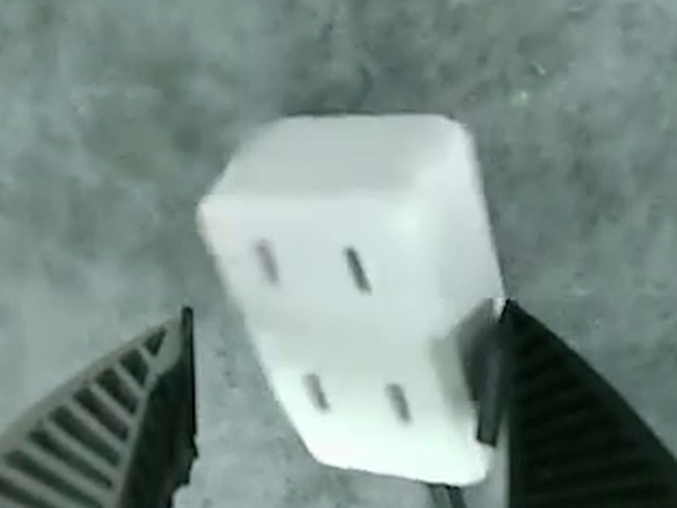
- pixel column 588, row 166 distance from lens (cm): 12.8
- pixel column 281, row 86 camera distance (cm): 12.9
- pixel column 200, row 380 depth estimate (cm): 15.1
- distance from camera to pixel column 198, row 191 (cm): 13.7
